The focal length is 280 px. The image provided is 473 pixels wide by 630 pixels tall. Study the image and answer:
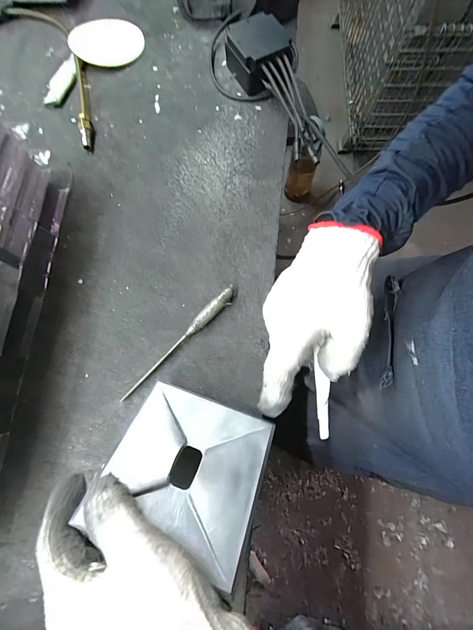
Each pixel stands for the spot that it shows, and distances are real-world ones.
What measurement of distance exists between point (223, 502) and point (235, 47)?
0.572 m

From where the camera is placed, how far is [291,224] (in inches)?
51.21

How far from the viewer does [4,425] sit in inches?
12.23

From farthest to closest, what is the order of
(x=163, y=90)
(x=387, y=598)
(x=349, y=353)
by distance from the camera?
(x=387, y=598)
(x=163, y=90)
(x=349, y=353)

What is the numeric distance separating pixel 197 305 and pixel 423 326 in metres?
0.247

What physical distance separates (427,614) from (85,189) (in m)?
1.479

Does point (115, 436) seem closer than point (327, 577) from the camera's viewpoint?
Yes

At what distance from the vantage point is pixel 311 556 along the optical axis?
92.9cm

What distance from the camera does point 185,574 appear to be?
0.176 m

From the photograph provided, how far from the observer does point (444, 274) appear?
0.981 ft

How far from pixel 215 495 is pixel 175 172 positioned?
399mm

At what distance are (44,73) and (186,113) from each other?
0.819 ft

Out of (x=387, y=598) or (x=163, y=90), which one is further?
(x=387, y=598)

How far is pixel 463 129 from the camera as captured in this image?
0.804ft

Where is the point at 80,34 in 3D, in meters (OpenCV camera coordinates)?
(-0.257, -0.462, 0.459)

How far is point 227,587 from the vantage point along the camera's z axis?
195mm

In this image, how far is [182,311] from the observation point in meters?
0.344

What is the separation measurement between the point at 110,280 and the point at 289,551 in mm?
1065

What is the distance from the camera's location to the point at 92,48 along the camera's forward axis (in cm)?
45.4

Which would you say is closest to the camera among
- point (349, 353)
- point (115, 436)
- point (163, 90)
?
point (349, 353)

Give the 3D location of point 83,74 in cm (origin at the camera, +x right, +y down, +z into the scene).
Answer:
(-24.6, -38.8, 44.9)

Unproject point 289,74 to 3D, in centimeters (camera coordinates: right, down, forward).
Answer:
(7.8, -35.4, 41.0)

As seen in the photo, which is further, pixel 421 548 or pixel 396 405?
pixel 421 548
